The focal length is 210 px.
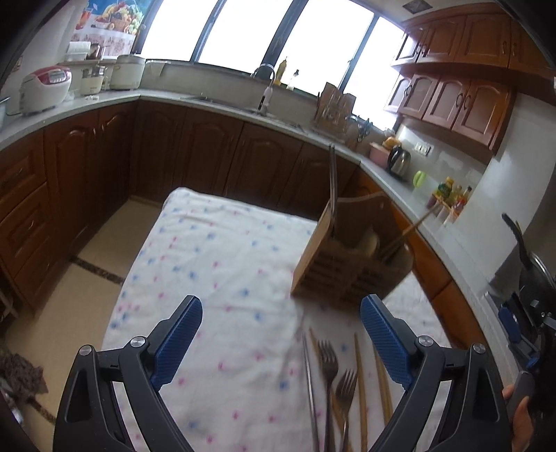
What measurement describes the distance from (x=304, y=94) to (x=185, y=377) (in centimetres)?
178.3

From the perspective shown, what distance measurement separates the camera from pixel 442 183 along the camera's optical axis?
100.4 cm

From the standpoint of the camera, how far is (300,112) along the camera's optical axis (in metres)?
1.459

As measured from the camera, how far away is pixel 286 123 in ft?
4.391

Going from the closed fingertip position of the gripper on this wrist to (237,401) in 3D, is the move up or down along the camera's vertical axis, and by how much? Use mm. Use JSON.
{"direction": "down", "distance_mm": 135}

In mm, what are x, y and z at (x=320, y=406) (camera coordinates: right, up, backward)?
(46, -198, -192)

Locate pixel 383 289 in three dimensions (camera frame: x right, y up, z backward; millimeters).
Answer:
(153, -77, -290)

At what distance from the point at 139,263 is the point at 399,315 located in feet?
1.541

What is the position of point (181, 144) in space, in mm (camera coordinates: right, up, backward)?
(-588, 551, -1076)

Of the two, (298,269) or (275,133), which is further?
(275,133)

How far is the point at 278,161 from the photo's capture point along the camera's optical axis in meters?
1.176

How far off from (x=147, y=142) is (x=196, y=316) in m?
1.372

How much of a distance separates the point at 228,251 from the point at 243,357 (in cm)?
17.5

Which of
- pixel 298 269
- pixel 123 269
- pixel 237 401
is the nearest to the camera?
pixel 237 401

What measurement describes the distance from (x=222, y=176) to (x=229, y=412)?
1.240 metres

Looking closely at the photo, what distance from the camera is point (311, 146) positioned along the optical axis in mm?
1122

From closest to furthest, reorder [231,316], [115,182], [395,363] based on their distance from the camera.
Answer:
[395,363] → [231,316] → [115,182]

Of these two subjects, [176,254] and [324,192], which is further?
[324,192]

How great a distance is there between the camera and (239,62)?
1314mm

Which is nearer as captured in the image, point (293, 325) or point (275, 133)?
point (293, 325)

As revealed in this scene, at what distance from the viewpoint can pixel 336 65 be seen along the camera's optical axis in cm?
134.2

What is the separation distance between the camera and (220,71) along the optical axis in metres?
1.236

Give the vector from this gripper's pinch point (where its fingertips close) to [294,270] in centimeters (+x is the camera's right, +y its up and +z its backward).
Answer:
(2.3, -2.0, -23.5)

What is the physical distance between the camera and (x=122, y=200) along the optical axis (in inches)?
46.61

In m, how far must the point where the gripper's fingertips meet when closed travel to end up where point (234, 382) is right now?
0.143

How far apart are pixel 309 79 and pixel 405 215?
56.73 inches

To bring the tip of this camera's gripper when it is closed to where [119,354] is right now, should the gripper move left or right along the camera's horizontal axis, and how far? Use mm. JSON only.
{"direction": "left", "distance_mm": 60}
